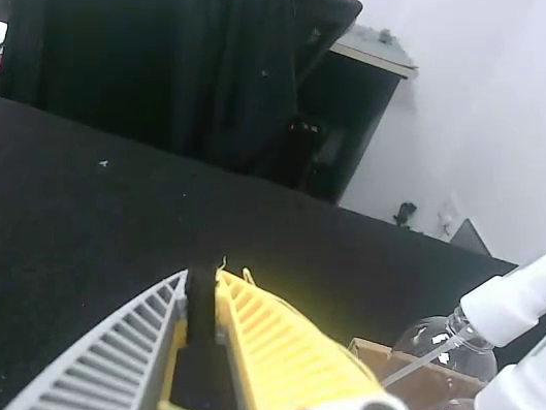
Query: Need depth of the spot at pixel (257, 408) from the camera. I need it in cm.
Result: 8.4
Query: Given the spot at pixel (182, 369) and the spot at pixel (329, 377), return the one closer to the camera.
Result: spot at pixel (329, 377)
Query: Guess how far the spot at pixel (57, 273) is from the lens. I need it in cm.
Result: 29.5
Query: Is the spot at pixel (388, 62) set back farther from the camera than the spot at pixel (81, 238)? Reply YES or NO.
Result: YES
Query: Checking: how far is the spot at pixel (329, 377) from the spot at pixel (182, 369), in cm?
Result: 20.2
Query: Between the spot at pixel (257, 408) and the spot at pixel (57, 273), how far is it, in cm?
Result: 25.2
